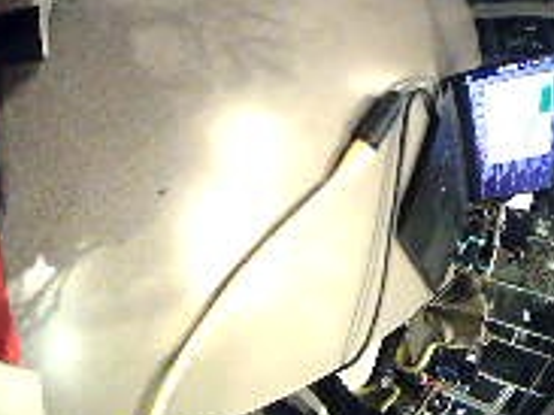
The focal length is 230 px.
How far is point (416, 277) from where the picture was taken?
around 31.7cm
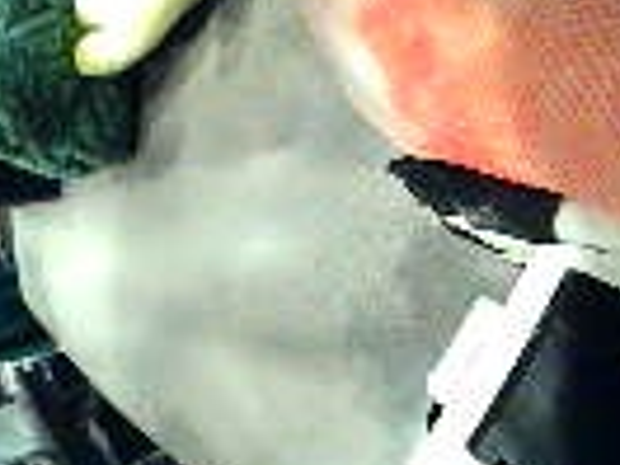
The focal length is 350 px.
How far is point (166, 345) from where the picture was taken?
around 18.0cm
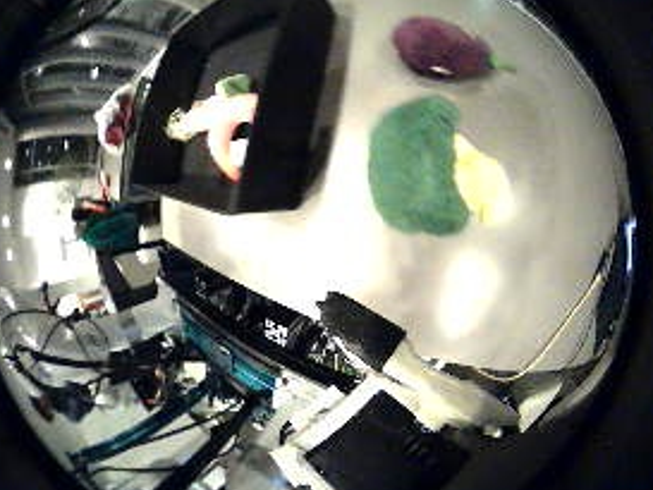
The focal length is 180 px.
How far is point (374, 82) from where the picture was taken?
around 19.6cm
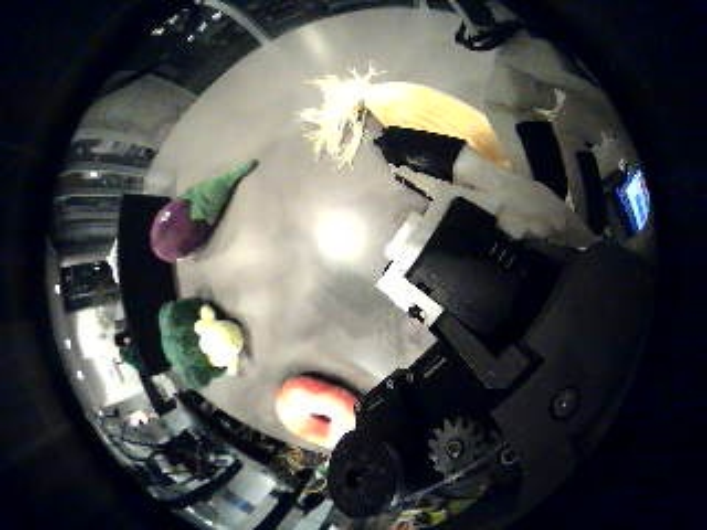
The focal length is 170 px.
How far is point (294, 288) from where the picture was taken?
around 16.9cm
